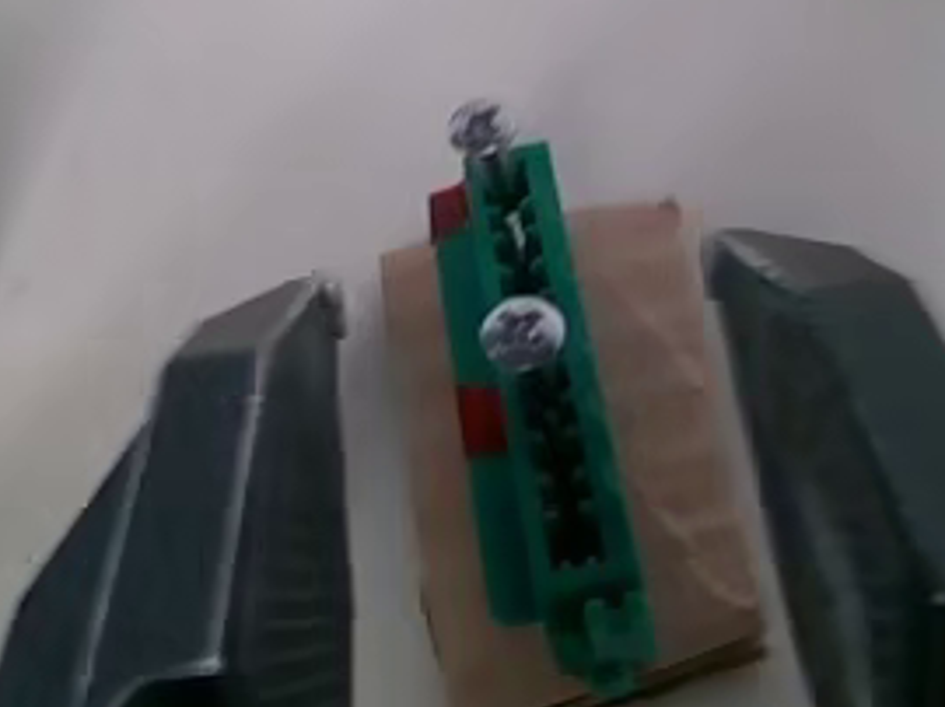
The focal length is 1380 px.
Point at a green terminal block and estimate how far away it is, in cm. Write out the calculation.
Pixel: (558, 551)
Opposite edges: (471, 151), (586, 681)
Size in the image = √((586 − 471)² + (681 − 151)²) = 542 px
Physical size ≈ 4.3 cm
Distance = focal length × physical size / size in the image = 1380 × 4.3 / 542 = 10.9 cm
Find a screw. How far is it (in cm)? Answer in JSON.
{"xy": [519, 334], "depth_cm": 10.4}
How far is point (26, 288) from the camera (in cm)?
14.6
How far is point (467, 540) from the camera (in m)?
0.116
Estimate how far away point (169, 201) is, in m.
0.150
